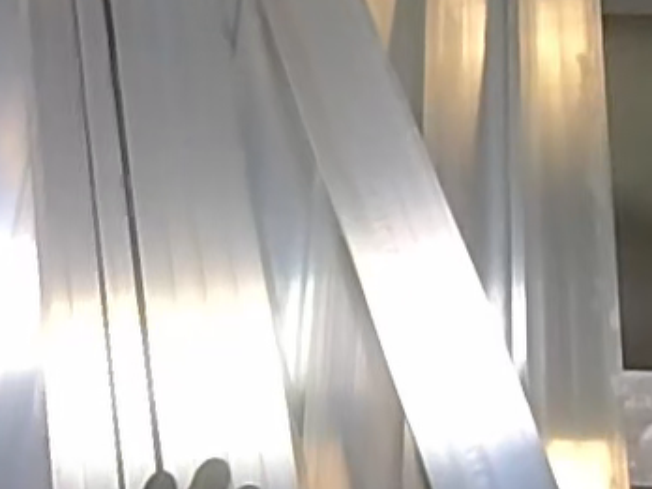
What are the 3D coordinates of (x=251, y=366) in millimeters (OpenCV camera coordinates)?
(-47, 78, 682)

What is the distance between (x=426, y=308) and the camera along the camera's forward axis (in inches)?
29.21

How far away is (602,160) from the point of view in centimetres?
82.6

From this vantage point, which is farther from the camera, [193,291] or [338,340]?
[338,340]

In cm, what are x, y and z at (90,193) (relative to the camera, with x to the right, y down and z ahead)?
(-16.2, -3.5, 73.0)

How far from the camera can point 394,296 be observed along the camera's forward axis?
74.4cm

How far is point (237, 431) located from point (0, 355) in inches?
8.82

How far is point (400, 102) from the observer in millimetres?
807

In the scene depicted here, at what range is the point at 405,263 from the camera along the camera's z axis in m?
0.749

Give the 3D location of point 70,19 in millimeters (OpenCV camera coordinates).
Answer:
(-191, -168, 782)

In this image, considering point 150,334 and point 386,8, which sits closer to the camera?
point 150,334

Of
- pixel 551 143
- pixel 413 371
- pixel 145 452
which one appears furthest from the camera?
pixel 551 143

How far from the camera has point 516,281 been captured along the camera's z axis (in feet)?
2.587

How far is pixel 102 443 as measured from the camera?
2.176 feet

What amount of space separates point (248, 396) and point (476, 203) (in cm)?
26.0

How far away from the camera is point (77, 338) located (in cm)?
69.5

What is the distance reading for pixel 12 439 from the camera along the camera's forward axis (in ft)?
2.504

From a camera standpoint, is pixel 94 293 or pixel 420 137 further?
pixel 420 137

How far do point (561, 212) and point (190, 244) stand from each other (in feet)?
0.940

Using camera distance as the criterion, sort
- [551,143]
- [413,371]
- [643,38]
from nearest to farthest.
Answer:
[413,371] < [551,143] < [643,38]

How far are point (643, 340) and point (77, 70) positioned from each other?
1.262m

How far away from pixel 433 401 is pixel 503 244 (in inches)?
6.06

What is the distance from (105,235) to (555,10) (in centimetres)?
42.7
